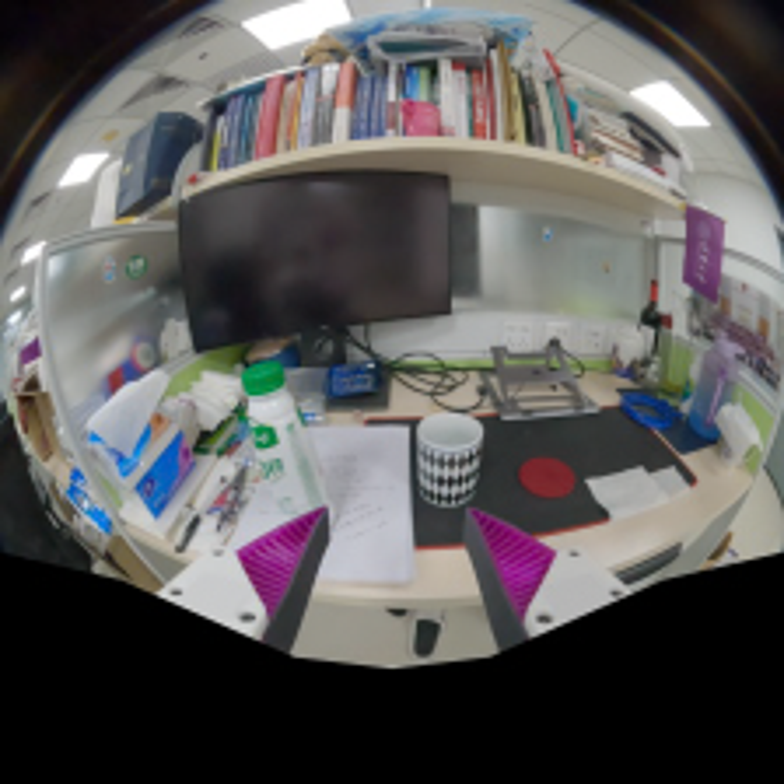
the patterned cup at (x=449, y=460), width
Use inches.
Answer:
The patterned cup at (x=449, y=460) is roughly 2.9 in across.
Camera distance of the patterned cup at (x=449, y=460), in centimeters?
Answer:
From where the picture was taken, the patterned cup at (x=449, y=460) is about 33.0 cm away.
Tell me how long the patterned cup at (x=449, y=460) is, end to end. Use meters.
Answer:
The estimated length of the patterned cup at (x=449, y=460) is 0.116 m.
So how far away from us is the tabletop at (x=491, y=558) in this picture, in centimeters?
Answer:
Looking through the camera, the tabletop at (x=491, y=558) is about 9.6 cm away.
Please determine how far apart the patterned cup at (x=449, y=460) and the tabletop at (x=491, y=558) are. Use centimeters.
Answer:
The real-world distance between the patterned cup at (x=449, y=460) and the tabletop at (x=491, y=558) is approximately 23.6 cm.
